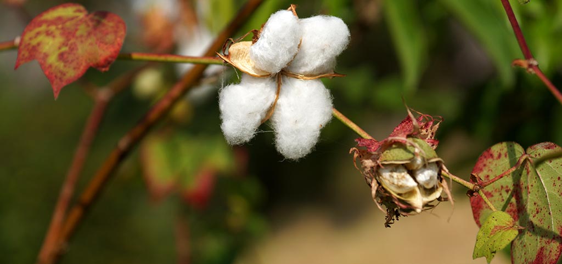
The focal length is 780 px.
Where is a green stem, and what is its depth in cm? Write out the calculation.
Pixel: (169, 57)
Edge pixels: (117, 56), (223, 61)
Apparent size = sqrt((223 - 117)^2 + (61 - 56)^2) = 106 px
Actual size: about 5.5 cm
Distance from the camera = focal length * actual size / apparent size = 780 * 5.5 / 106 = 40.5 cm
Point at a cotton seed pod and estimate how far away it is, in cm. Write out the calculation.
Pixel: (410, 174)
Edge pixels: (404, 142), (416, 212)
Apparent size = sqrt((416 - 404)^2 + (212 - 142)^2) = 71 px
Actual size: about 3.3 cm
Distance from the camera = focal length * actual size / apparent size = 780 * 3.3 / 71 = 36.3 cm
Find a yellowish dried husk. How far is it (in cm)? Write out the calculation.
Pixel: (243, 59)
Edge pixels: (229, 47), (265, 76)
Apparent size = sqrt((265 - 229)^2 + (76 - 47)^2) = 46 px
Actual size: about 2.3 cm
Distance from the camera = focal length * actual size / apparent size = 780 * 2.3 / 46 = 39.0 cm
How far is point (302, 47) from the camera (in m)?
0.392
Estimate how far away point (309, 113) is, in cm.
39.0
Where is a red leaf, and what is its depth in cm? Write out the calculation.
Pixel: (71, 42)
Edge pixels: (17, 53), (124, 31)
Apparent size = sqrt((124 - 17)^2 + (53 - 31)^2) = 109 px
Actual size: about 5.8 cm
Distance from the camera = focal length * actual size / apparent size = 780 * 5.8 / 109 = 41.5 cm
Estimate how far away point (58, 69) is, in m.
0.409
